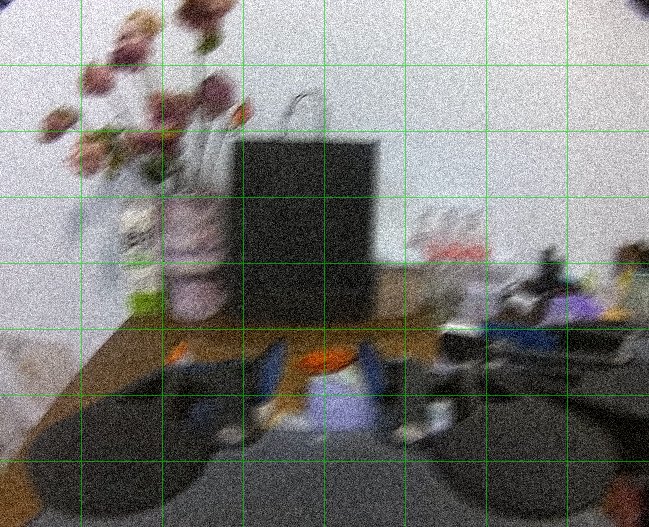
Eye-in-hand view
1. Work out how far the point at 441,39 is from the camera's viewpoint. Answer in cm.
52.8
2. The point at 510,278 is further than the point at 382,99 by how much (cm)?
15.4
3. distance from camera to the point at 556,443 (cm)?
4.3
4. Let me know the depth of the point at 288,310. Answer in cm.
55.5
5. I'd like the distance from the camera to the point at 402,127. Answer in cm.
59.2
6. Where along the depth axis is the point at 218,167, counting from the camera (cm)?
57.4
